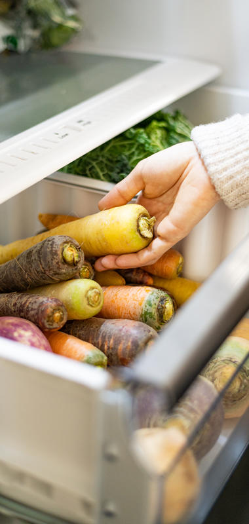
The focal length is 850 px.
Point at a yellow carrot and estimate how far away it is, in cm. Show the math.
Position in the image: (75, 297)
Endpoints: (29, 289), (102, 302)
Apparent size = sqrt((102 - 29)^2 + (302 - 289)^2) = 74 px
Actual size: about 9.0 cm
Distance = focal length * actual size / apparent size = 850 * 9.0 / 74 = 103.4 cm
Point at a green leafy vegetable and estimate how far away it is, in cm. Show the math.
Position in the image: (132, 147)
Endpoints: (66, 172), (187, 120)
Apparent size = sqrt((187 - 66)^2 + (172 - 120)^2) = 132 px
Actual size: about 19.7 cm
Distance = focal length * actual size / apparent size = 850 * 19.7 / 132 = 126.9 cm
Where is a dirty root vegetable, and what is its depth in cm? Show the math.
Position in the image: (114, 337)
Endpoints: (63, 327), (151, 344)
Apparent size = sqrt((151 - 63)^2 + (344 - 327)^2) = 90 px
Actual size: about 10.7 cm
Distance = focal length * actual size / apparent size = 850 * 10.7 / 90 = 101.1 cm
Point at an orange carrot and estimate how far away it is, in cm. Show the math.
Position in the image: (137, 304)
Endpoints: (103, 299), (173, 310)
Apparent size = sqrt((173 - 103)^2 + (310 - 299)^2) = 71 px
Actual size: about 9.0 cm
Distance = focal length * actual size / apparent size = 850 * 9.0 / 71 = 107.7 cm
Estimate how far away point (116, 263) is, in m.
1.115
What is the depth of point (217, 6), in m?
1.482
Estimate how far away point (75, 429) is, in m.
0.793
